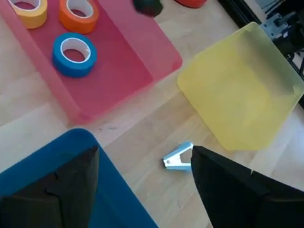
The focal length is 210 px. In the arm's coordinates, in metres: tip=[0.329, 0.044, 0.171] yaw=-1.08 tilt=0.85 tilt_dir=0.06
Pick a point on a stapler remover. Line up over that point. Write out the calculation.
Stapler remover: at (177, 158)
Spot straight below the gripper: (73, 182)
Gap right in the image ≈ 0.147 m
Gap up in the image ≈ 0.037 m
Image right, in the arm's axes = (cos(yaw), sin(yaw)) = (cos(-1.08), sin(-1.08)) = (0.471, -0.882)
Image up, in the arm's axes = (-sin(yaw), cos(yaw)) = (0.882, 0.471)
Move = gap right * image right + gap up * image up = 0.147 * (0.471, -0.882) + 0.037 * (0.882, 0.471) = (0.102, -0.112) m
New position = tip + move = (0.329, 0.044) + (0.102, -0.112) = (0.431, -0.068) m
Length of the move = sqrt(0.102^2 + (-0.112)^2) = 0.151 m
Lined up before the move (within 0.02 m)? 0.151 >= 0.02, so no
